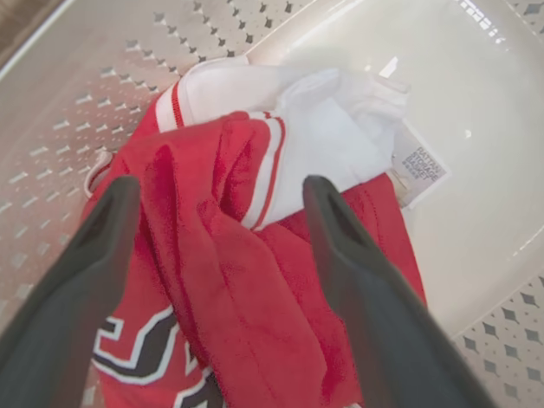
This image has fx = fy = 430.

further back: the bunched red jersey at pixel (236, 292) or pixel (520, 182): pixel (520, 182)
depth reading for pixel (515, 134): 9 inches
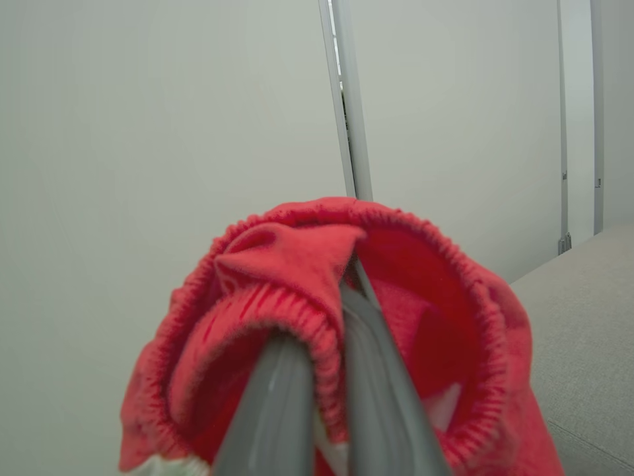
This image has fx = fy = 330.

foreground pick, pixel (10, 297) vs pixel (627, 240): pixel (10, 297)
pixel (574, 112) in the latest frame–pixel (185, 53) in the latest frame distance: 58 inches
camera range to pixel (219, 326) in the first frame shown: 5 inches
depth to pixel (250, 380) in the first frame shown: 6 inches
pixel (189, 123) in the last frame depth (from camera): 23 inches
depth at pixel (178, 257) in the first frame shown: 5 inches
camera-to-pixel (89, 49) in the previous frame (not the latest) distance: 5 inches
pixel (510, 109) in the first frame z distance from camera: 9 inches
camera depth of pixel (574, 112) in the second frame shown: 48 inches
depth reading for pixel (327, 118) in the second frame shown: 28 inches
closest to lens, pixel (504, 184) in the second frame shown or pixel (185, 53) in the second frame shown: pixel (185, 53) in the second frame shown
